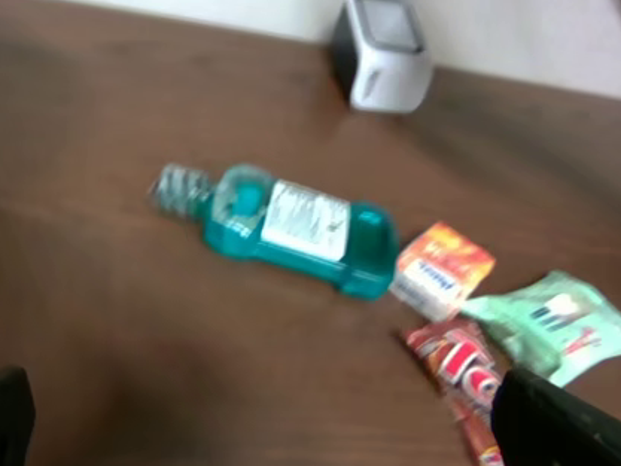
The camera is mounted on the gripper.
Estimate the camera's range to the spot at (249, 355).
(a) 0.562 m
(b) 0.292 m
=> b
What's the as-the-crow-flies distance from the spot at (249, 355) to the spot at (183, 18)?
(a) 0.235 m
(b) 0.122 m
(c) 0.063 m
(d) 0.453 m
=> d
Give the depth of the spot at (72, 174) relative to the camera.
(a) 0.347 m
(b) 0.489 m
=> a
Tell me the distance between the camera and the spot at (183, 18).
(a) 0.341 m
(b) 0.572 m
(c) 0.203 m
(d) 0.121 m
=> b
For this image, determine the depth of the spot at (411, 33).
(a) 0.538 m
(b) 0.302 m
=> a
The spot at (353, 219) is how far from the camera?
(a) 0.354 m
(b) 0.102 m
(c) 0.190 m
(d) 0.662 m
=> a
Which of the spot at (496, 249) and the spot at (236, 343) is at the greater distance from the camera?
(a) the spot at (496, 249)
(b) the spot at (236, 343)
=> a
